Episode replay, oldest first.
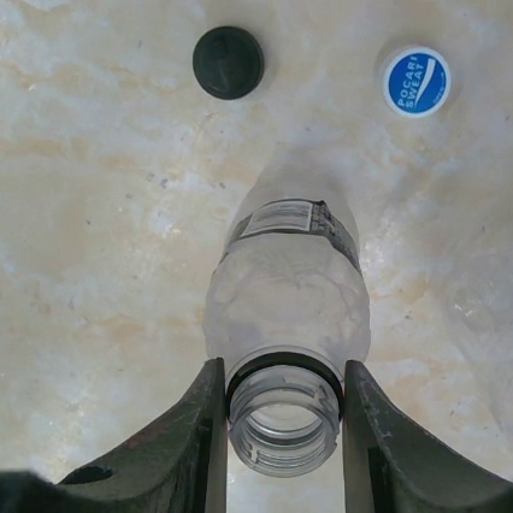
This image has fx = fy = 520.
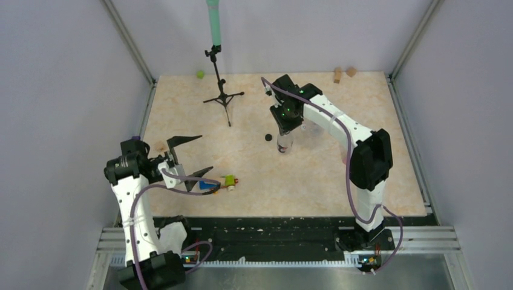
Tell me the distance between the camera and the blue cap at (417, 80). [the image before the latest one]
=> About 22.0 cm from the camera.
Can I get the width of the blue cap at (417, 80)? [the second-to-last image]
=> Somewhere near 2.6 cm.
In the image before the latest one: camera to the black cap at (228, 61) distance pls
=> About 21.8 cm.
